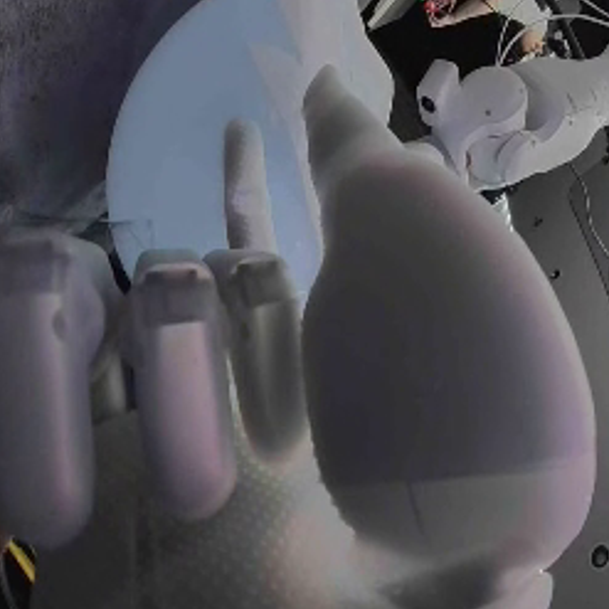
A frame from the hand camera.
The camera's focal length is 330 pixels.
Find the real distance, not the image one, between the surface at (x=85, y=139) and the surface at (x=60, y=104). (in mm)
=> 39
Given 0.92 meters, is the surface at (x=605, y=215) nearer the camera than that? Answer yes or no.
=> No.
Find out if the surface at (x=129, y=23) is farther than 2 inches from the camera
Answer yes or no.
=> Yes.
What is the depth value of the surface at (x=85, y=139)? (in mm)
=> 163
